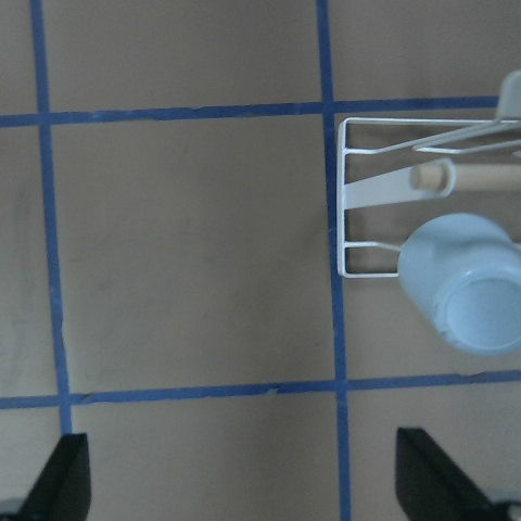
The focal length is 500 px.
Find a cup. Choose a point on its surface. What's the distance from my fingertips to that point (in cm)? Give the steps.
Where the fingertips would meet: pixel (239, 442), depth ≈ 16.0 cm
Cup: pixel (464, 271), depth ≈ 27.7 cm
Forward = object depth - fingertip depth = 27.7 - 16.0 = 11.7 cm
Right of the fingertips ≈ 13.2 cm
Down from the fingertips ≈ -5.1 cm
Straight-line distance = √(forward² + right² + down²) = √(11.7² + 13.2² + (-5.1)²) = 18.4 cm
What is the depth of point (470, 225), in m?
0.317
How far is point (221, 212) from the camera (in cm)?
42.6
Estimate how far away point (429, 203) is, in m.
0.430
